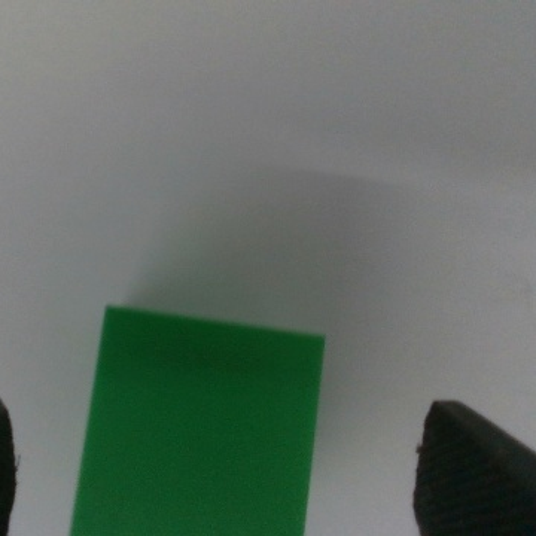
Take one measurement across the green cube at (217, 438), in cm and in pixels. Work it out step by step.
True size ≈ 4.9 cm
Edges: (90, 420), (311, 452)
Apparent size = √((311 - 90)² + (452 - 420)²) = 223 px
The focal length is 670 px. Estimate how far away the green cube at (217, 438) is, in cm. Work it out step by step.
Depth = focal length · true size / apparent size = 670 · 4.9 / 223 = 14.7 cm
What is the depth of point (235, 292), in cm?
19.2
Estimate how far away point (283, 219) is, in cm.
19.4
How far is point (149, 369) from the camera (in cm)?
14.5
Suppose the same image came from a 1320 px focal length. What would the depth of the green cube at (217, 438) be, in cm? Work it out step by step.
Depth = focal length · true size / apparent size = 1320 · 4.9 / 223 = 29.0 cm
